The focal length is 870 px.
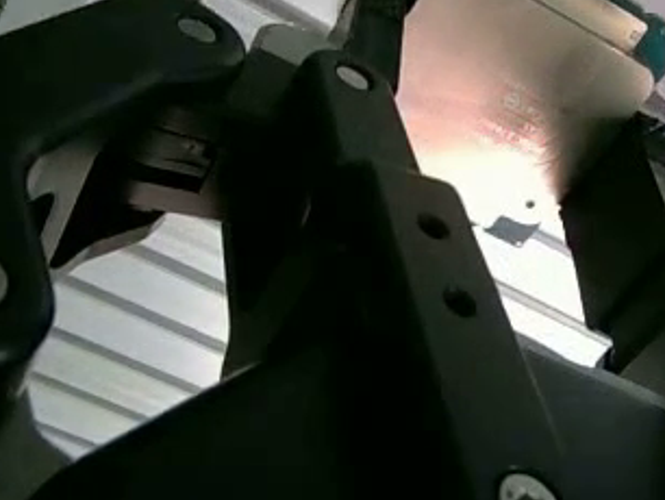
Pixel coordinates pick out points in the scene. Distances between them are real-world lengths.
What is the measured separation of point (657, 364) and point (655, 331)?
0.01m

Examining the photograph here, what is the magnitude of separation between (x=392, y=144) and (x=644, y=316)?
0.165 ft

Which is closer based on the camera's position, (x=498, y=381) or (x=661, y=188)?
(x=498, y=381)

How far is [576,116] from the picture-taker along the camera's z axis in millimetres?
140

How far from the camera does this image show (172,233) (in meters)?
0.46

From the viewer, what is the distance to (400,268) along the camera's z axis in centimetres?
7.8

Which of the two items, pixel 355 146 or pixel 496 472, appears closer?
pixel 496 472

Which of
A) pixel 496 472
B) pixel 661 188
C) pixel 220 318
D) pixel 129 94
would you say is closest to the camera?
pixel 496 472

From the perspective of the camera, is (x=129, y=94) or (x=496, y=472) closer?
(x=496, y=472)

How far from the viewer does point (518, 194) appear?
152 mm

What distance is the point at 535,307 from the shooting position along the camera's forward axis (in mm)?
465

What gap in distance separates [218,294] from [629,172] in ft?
1.20

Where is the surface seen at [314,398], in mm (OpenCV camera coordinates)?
(-1, 12, 75)

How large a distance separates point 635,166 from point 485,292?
0.218ft

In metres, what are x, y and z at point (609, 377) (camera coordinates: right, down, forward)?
(0.029, 0.013, 0.089)

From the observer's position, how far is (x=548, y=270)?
0.45m

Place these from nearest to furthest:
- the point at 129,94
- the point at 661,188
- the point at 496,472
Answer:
the point at 496,472
the point at 129,94
the point at 661,188

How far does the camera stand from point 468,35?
0.13 meters

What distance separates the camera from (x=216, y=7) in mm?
380

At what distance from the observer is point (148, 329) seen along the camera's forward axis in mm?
502

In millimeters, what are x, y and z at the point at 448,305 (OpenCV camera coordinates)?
(11, 5, 80)

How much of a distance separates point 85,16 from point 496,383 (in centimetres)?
6.3
